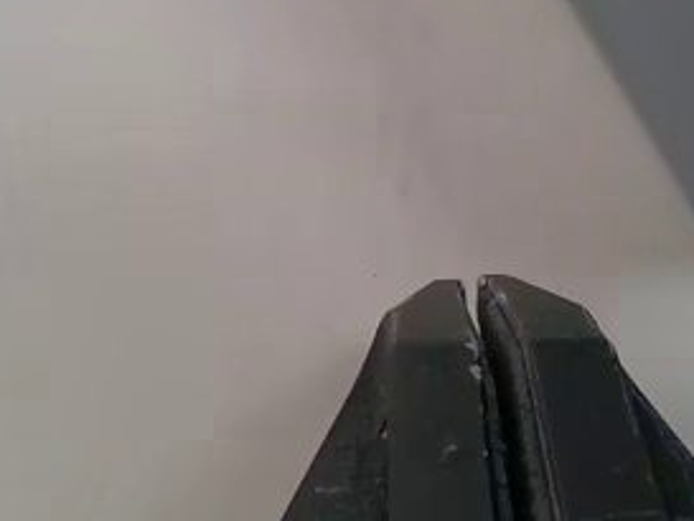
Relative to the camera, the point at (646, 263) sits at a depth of 0.116 metres.
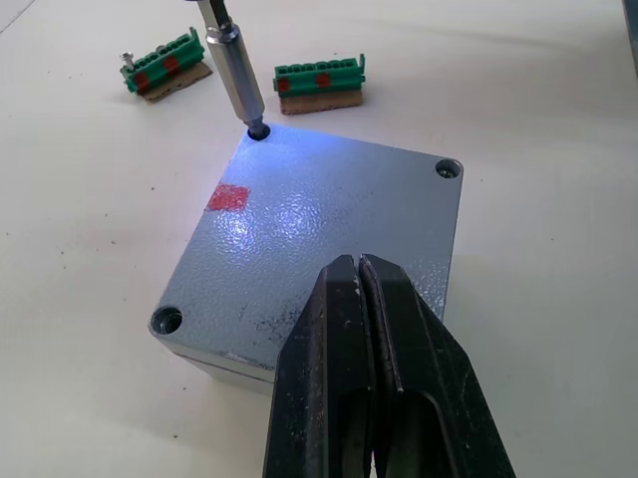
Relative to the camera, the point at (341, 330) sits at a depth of 0.067 metres.
